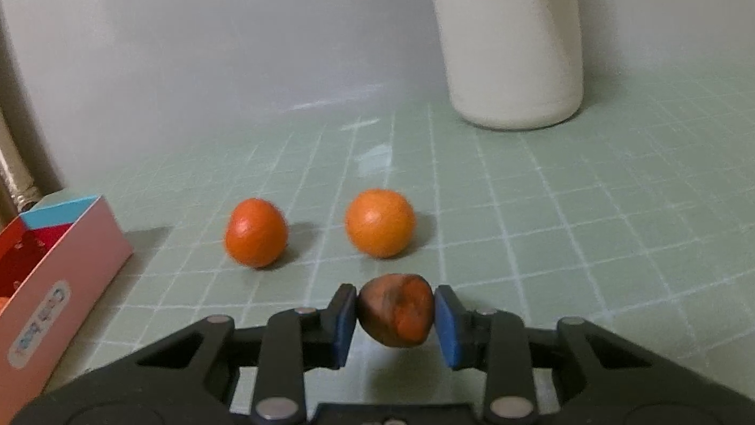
The 3D distance between the box near (56,257) and the small orange near (380,216) comes to 23 centimeters.
The physical width of the small orange near (380,216) comes out to 4 centimeters.
The distance between the lens and the small orange near (380,216) is 20 centimeters.
